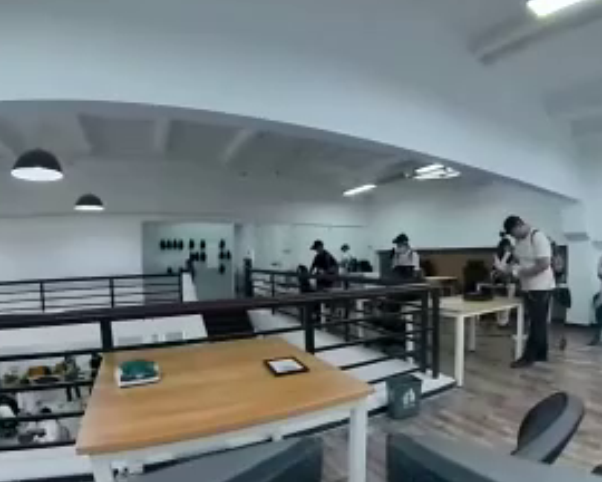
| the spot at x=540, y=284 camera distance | 3.18 m |
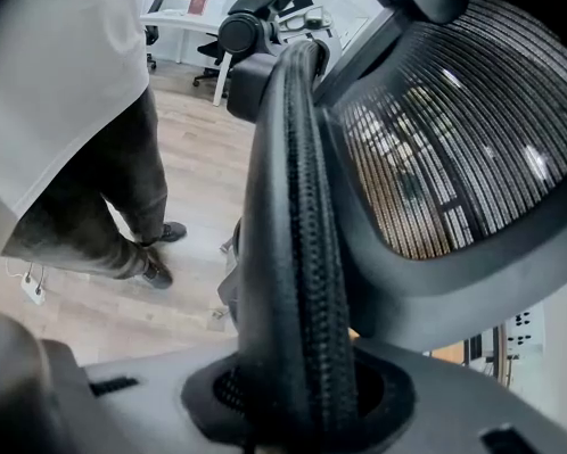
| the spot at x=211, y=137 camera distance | 1.43 m |
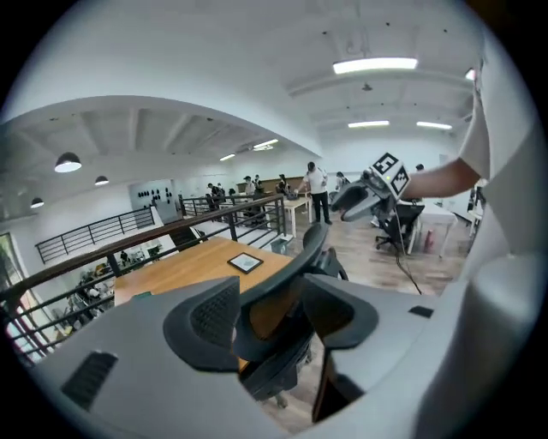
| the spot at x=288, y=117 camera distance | 2.57 m |
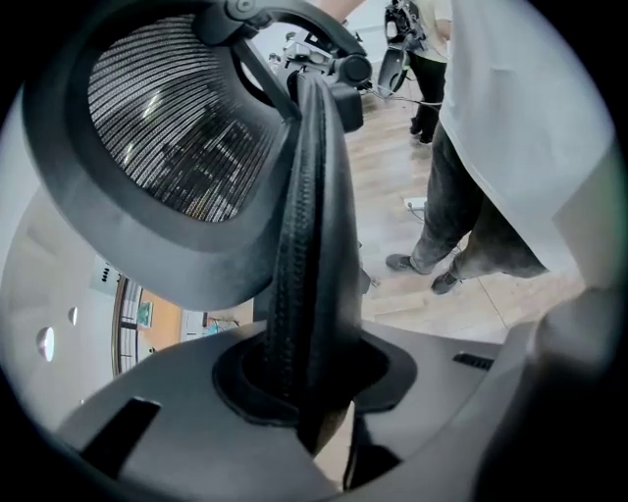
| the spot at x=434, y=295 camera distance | 0.78 m |
